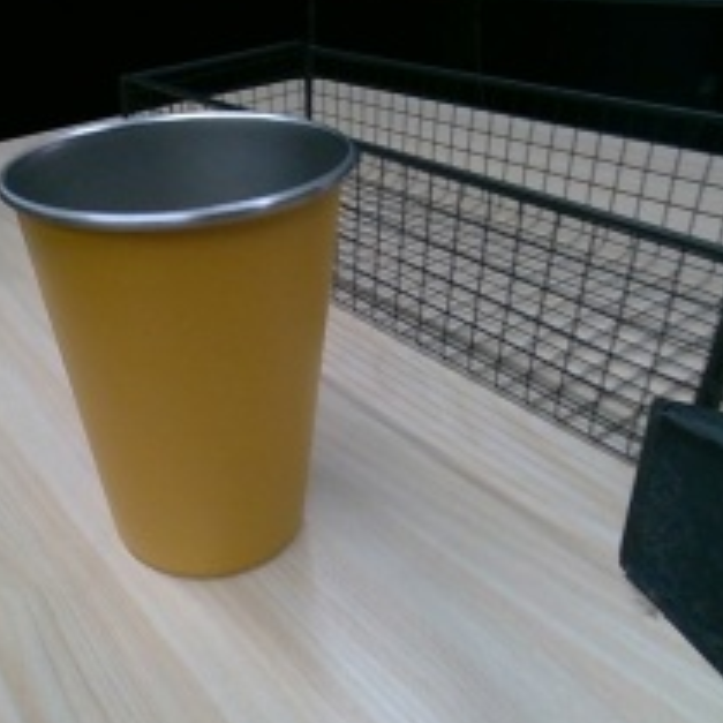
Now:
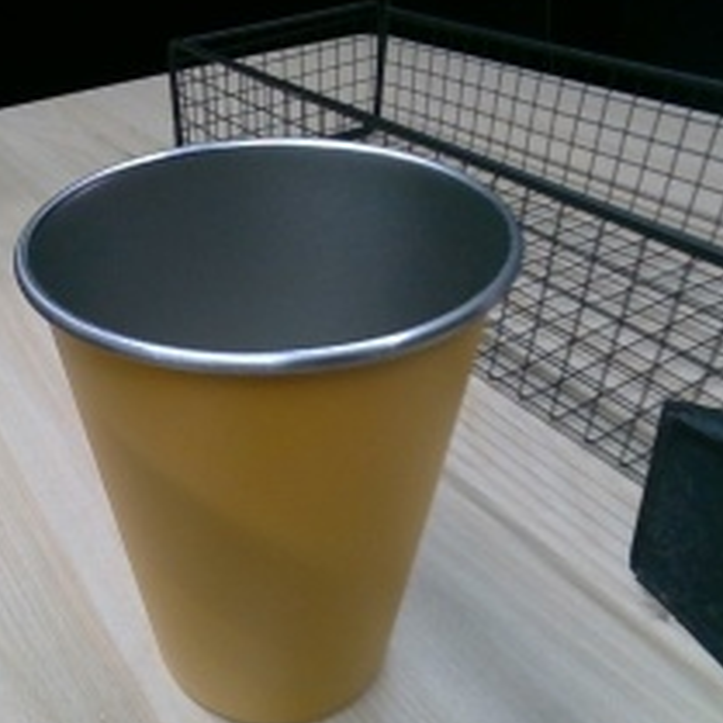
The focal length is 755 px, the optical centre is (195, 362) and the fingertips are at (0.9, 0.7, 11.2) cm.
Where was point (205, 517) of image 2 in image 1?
[146, 367]
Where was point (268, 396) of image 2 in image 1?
[182, 249]
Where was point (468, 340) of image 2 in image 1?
[327, 210]
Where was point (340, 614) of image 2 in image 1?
[255, 456]
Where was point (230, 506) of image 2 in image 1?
[163, 352]
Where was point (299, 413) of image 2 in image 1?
[206, 262]
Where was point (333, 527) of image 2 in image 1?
[243, 366]
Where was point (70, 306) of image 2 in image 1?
[34, 198]
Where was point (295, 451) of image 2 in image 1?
[207, 296]
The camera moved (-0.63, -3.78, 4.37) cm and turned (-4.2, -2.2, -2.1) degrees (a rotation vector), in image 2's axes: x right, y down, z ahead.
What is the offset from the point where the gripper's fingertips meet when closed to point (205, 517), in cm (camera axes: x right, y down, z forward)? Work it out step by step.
Same point in image 1: (146, 367)
Lens distortion: small
Without the rotation = (146, 367) rotated by (4.2, 2.2, 2.1) degrees = (176, 310)
Parallax in y = 310 - 517 = -207 px
Pixels from centre = 310 - 362 = -52 px
Depth = (focal length * move down - pixels from centre * move ahead) / parallax = (755 * (-3.78) - (-52) * 4.37) / (-207) = (-2853.9 - (-227.24)) / (-207) = -2626.66 / (-207) = 12.7 cm
Right of the camera = (x - centre x) * depth / focal length = (205 - 195) * 12.7 / 755 = 0.2 cm
Down from the camera = (y - centre y) * depth / focal length = (517 - 362) * 12.7 / 755 = 2.6 cm
From the fingertips = (right, down, depth) - fingertips = (0.2, 2.6, 12.7) - (0.9, 0.7, 11.2) = (-0.7, 1.9, 1.5) cm
Would closing now pinch that exact spot? no
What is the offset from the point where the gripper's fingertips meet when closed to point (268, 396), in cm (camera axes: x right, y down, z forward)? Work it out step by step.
Same point in image 1: (182, 249)
Lens distortion: small
Without the rotation = (182, 249) rotated by (4.2, 2.2, 2.1) degrees = (216, 192)
Parallax in y = 192 - 396 = -204 px
Pixels from centre = 192 - 362 = -170 px
Depth = (focal length * move down - pixels from centre * move ahead) / parallax = (755 * (-3.78) - (-170) * 4.37) / (-204) = (-2853.9 - (-742.9)) / (-204) = -2111 / (-204) = 10.3 cm
Right of the camera = (x - centre x) * depth / focal length = (268 - 195) * 10.3 / 755 = 1.0 cm
Down from the camera = (y - centre y) * depth / focal length = (396 - 362) * 10.3 / 755 = 0.5 cm
From the fingertips = (right, down, depth) - fingertips = (1.0, 0.5, 10.3) - (0.9, 0.7, 11.2) = (0.1, -0.2, -0.9) cm
Would closing now pinch that exact spot? yes
